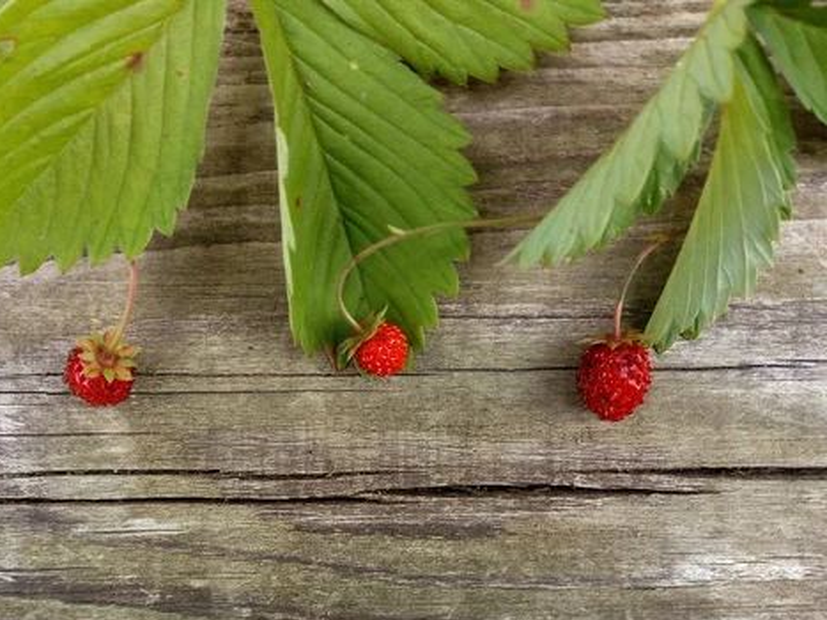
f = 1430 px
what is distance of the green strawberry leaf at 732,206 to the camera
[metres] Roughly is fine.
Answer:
0.24m
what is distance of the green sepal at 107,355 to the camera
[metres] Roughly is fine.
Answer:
0.26m
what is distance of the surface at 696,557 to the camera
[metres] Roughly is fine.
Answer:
0.26m
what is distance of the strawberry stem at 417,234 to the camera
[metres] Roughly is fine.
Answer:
0.25m
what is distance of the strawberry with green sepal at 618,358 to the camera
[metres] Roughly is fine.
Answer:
0.26m
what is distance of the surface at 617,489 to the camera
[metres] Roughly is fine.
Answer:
0.27m
